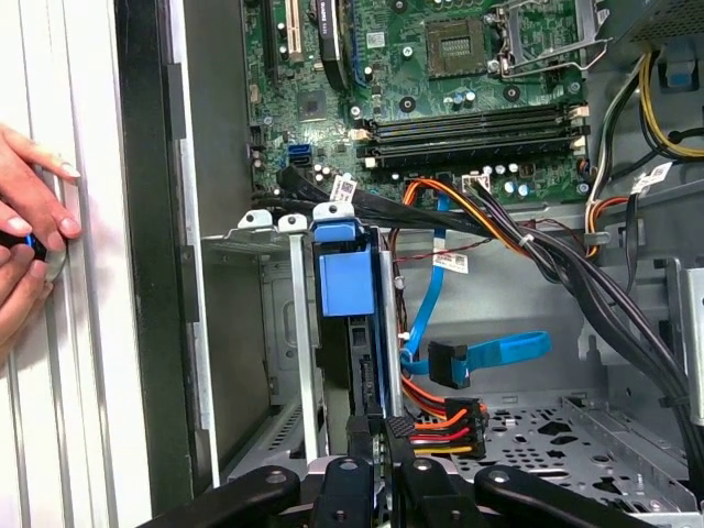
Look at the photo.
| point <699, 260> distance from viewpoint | 8.2 in |
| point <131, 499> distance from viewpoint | 14.3 in |
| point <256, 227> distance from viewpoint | 7.4 in |
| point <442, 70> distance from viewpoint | 12.6 in |
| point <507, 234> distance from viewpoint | 10.3 in |
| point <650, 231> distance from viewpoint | 9.6 in |
